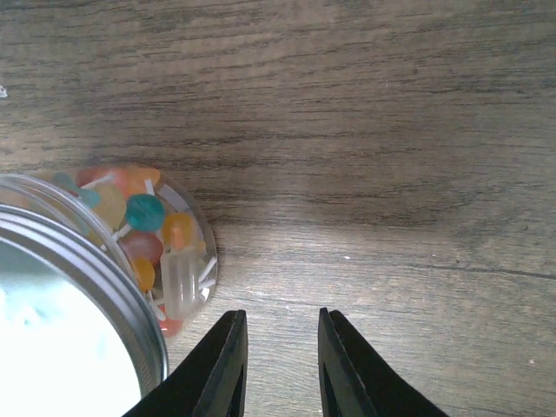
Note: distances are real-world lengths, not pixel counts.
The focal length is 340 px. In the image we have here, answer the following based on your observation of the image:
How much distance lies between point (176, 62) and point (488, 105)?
0.376 ft

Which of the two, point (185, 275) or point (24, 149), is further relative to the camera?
point (24, 149)

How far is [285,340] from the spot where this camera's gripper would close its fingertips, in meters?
0.061

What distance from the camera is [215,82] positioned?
0.131 m

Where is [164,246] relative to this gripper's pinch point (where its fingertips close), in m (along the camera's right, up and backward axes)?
(-0.040, 0.021, -0.022)

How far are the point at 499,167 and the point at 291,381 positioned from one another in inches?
4.86

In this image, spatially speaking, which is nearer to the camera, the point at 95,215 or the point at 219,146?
the point at 95,215

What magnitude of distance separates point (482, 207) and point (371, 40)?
7.1cm

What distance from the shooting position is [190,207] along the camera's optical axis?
13.9cm

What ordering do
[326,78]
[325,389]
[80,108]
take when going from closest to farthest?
1. [325,389]
2. [326,78]
3. [80,108]

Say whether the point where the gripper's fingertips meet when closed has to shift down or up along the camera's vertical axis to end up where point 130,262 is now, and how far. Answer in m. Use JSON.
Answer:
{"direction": "up", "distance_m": 0.019}

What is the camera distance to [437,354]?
0.448 feet

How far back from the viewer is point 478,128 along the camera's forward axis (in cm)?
11.5

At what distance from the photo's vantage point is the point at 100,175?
0.126m

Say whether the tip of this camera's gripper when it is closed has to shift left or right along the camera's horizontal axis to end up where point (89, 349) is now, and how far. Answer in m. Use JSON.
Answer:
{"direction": "left", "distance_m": 0.048}

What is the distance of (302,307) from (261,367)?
0.039 m

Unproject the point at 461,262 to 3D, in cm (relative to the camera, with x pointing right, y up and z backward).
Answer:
(7.0, -2.0, -12.6)

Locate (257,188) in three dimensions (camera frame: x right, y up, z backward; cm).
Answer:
(-0.8, 0.8, -13.7)

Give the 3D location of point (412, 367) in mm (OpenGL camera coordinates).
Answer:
(57, -66, -140)

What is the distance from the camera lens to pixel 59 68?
0.145 metres

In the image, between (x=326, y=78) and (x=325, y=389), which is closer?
(x=325, y=389)

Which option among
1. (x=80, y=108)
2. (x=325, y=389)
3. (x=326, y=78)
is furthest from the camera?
(x=80, y=108)

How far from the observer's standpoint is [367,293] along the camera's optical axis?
137mm

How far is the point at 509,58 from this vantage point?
0.356 feet

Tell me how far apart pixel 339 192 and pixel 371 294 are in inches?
1.72

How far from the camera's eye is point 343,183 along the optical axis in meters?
0.129

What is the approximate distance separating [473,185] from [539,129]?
26 mm
